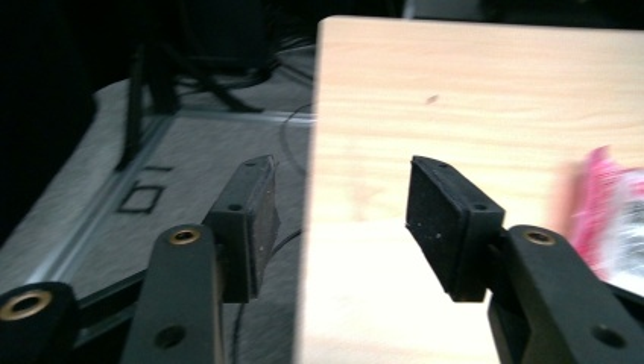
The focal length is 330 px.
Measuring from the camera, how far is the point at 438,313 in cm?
16.9

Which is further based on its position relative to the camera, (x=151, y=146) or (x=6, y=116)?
(x=151, y=146)

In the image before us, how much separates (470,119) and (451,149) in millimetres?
55

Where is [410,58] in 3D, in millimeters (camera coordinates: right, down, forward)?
(103, -145, 383)

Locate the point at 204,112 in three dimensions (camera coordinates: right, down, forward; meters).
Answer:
(-0.471, -0.277, 1.315)

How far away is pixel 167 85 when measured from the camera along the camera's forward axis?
120.0cm

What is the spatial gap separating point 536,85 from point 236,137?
3.364 ft

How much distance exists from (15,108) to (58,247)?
14.45 inches

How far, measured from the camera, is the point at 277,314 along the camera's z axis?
2.573ft

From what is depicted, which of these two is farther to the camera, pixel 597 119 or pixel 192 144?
pixel 192 144

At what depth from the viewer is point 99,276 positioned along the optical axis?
2.653 feet

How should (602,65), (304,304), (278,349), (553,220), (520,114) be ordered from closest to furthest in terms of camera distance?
(304,304) < (553,220) < (520,114) < (602,65) < (278,349)

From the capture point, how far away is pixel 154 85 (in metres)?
1.18

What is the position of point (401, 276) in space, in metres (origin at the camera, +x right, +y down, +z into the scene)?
(0.044, 0.053, 0.183)

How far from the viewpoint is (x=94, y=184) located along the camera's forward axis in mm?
1011

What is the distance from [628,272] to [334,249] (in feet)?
0.47

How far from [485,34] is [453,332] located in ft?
1.43

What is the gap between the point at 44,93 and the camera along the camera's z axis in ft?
2.95

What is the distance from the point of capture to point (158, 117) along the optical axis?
1.25 metres

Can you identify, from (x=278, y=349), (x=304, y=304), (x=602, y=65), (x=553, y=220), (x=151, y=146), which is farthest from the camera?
(x=151, y=146)

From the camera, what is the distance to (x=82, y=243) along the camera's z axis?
870 millimetres

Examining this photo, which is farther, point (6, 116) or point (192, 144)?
point (192, 144)

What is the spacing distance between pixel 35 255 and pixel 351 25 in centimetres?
95.1
